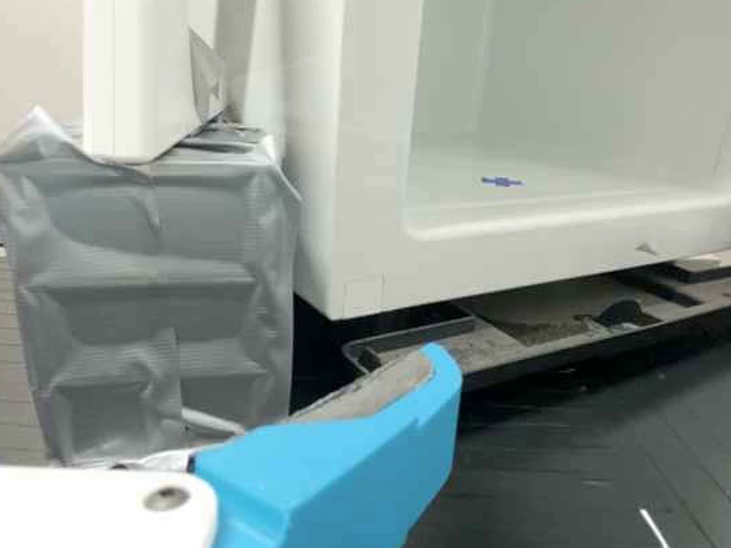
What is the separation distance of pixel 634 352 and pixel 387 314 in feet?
0.475

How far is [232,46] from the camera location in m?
0.293

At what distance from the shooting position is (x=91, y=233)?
187 millimetres

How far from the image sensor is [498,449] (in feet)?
0.770

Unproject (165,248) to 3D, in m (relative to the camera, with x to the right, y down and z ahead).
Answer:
(-0.065, -0.008, 0.193)

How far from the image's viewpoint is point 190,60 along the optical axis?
0.697ft

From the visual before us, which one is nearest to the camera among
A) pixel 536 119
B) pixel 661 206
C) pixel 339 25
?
pixel 339 25

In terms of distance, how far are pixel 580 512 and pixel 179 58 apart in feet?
0.676

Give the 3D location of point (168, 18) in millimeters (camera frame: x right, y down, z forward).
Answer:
(-62, -80, 187)

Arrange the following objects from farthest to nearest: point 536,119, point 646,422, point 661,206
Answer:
point 536,119, point 661,206, point 646,422

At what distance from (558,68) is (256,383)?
1.248ft

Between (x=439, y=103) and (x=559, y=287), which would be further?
(x=439, y=103)

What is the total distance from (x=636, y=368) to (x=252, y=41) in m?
0.247

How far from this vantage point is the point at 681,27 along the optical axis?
394 millimetres

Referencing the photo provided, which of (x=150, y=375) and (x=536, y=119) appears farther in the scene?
(x=536, y=119)

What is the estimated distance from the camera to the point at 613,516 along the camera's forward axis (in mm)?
206

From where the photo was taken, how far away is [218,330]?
8.16 inches

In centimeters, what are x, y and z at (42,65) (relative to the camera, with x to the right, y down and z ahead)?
(-43.9, -28.4, 81.2)

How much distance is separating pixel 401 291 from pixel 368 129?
0.237ft

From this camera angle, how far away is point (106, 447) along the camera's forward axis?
0.698 feet

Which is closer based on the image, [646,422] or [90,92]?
[90,92]

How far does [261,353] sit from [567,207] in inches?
7.23

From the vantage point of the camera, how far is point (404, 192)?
0.242 m
